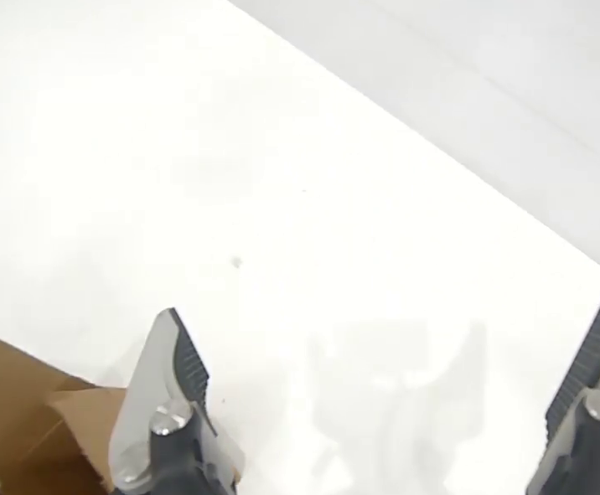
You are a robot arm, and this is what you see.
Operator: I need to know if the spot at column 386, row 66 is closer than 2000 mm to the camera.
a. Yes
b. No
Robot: a. Yes
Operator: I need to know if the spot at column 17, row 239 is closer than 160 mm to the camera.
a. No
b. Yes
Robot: a. No
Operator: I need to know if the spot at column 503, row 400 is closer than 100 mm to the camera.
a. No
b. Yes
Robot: a. No
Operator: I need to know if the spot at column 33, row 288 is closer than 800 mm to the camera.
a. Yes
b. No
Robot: a. Yes
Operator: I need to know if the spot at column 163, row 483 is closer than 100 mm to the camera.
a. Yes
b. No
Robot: a. Yes
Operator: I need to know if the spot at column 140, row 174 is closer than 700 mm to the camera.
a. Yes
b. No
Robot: a. Yes
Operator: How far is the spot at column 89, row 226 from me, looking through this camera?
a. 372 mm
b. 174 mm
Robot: a. 372 mm
